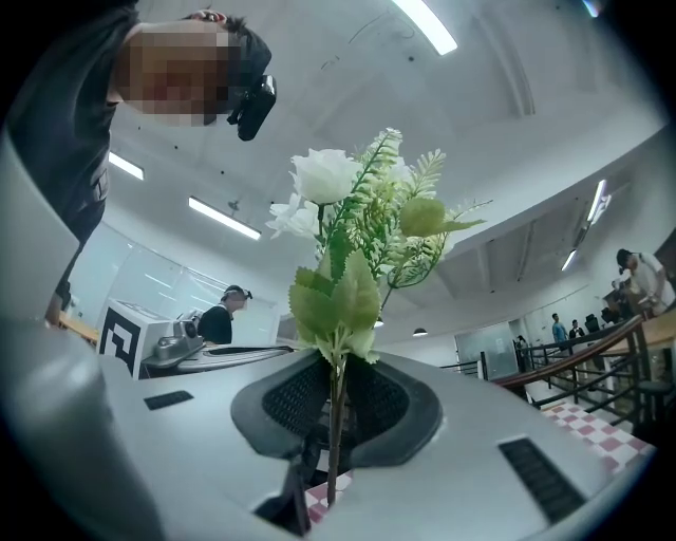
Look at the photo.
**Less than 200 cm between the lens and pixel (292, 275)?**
no

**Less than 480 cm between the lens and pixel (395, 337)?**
no

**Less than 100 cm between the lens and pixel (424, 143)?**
no

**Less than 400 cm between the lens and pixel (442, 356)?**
no

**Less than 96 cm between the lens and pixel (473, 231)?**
no

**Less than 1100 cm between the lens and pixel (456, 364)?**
yes

